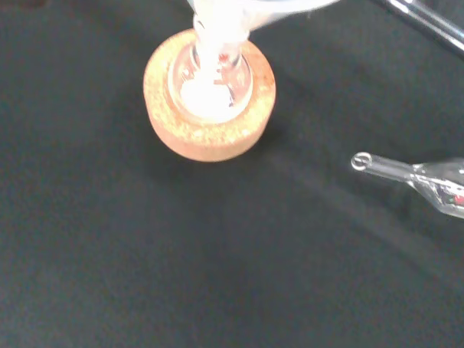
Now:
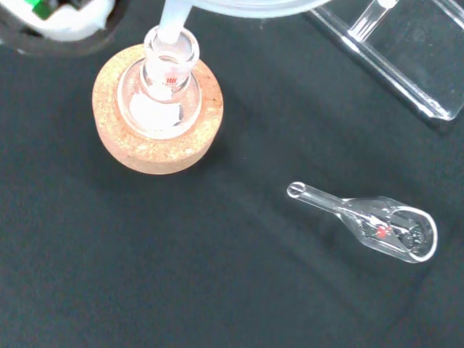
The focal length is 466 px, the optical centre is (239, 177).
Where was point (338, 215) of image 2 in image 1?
[411, 183]
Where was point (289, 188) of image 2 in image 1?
[353, 160]
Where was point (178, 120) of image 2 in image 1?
[231, 102]
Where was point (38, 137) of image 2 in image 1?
[95, 136]
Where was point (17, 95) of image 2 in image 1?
[70, 97]
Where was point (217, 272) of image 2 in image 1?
[287, 255]
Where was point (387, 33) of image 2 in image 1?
out of view
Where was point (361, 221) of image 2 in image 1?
[435, 187]
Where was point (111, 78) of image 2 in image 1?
[160, 69]
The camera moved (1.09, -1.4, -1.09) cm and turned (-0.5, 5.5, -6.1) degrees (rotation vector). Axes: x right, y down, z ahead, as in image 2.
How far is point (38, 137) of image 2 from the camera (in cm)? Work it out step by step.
Match in image 1: (95, 136)
Lens distortion: small
Corrected for the turn = (95, 136) rotated by (0.5, -5.5, 6.1) degrees = (50, 112)
Shift in y = 112 − 137 = -25 px
Pixels from centre = 112 − 177 = -65 px
Depth = (focal length × move down − pixels from centre × move ahead) ÷ shift = (466 × (-1.4) − (-65) × (-1.09)) ÷ (-25) = (-652.4 − 70.85) ÷ (-25) = -723.25 ÷ (-25) = 28.9 cm
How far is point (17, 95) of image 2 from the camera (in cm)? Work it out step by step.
Match in image 1: (70, 97)
Lens distortion: small
Corrected for the turn = (70, 97) rotated by (0.5, -5.5, 6.1) degrees = (27, 69)
Shift in y = 69 − 95 = -26 px
Pixels from centre = 69 − 177 = -108 px
Depth = (focal length × move down − pixels from centre × move ahead) ÷ shift = (466 × (-1.4) − (-108) × (-1.09)) ÷ (-26) = (-652.4 − 117.72) ÷ (-26) = -770.12 ÷ (-26) = 29.6 cm
